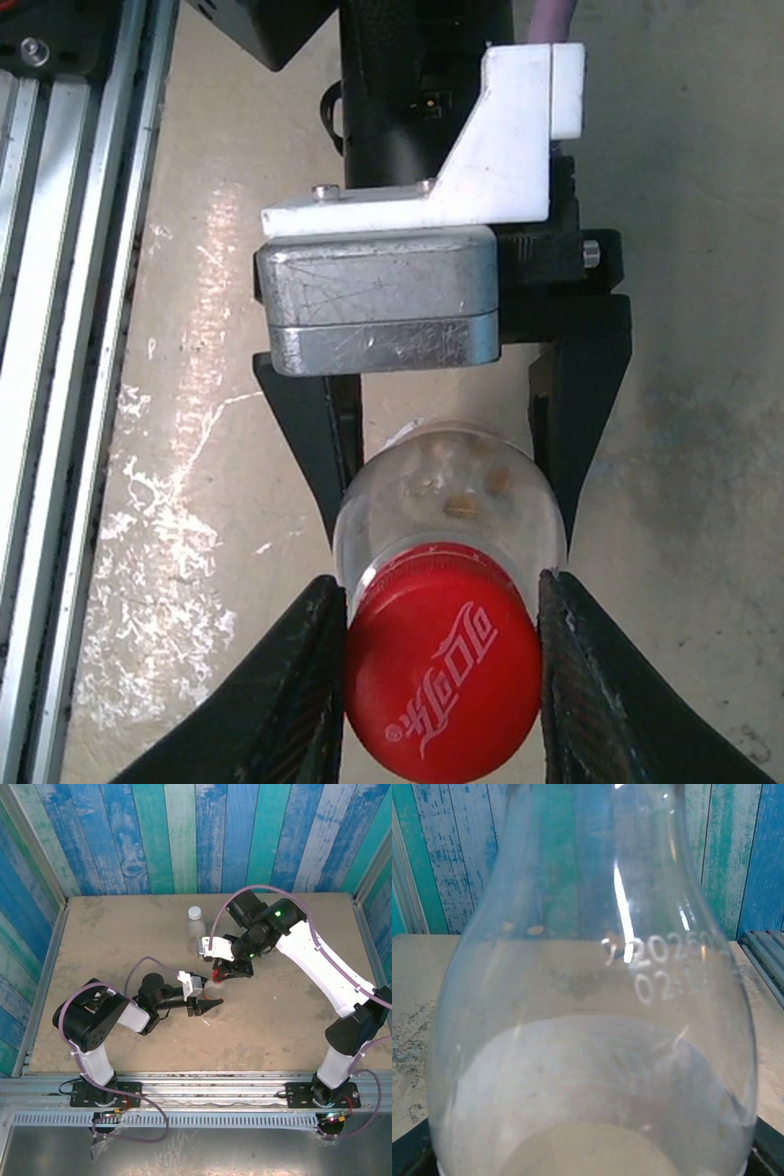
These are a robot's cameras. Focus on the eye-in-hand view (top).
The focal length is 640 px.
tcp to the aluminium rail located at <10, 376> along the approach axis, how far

0.237 meters

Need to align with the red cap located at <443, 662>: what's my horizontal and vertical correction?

Left 0.000 meters and down 0.003 meters

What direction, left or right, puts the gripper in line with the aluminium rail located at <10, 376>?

Left

